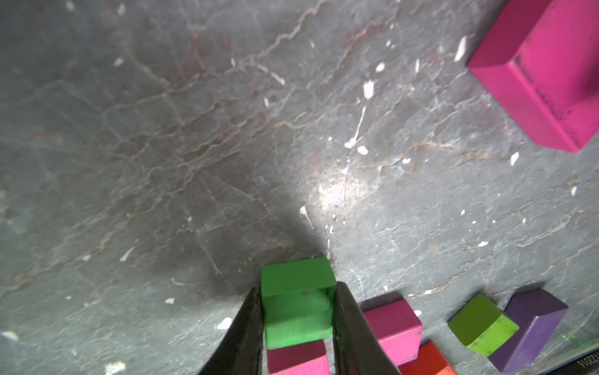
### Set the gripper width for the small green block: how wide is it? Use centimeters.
2.8 centimetres

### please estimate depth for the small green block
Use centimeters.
About 8.1 centimetres.

